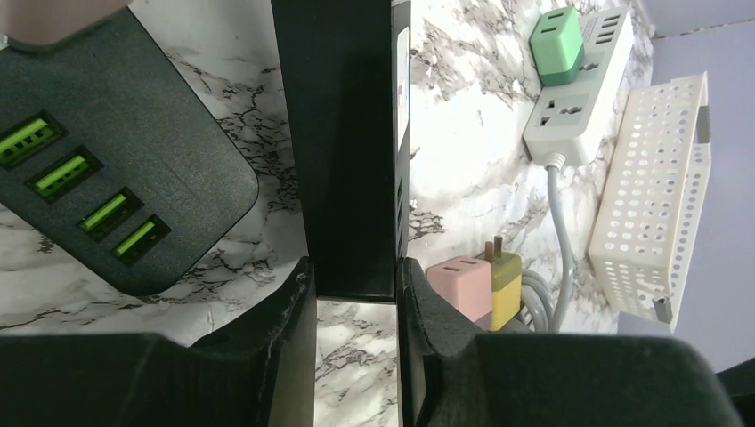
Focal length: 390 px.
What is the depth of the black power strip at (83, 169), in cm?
8.6
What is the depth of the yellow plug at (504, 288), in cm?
27.9
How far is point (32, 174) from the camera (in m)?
0.082
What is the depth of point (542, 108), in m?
0.317
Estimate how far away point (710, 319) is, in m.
0.608
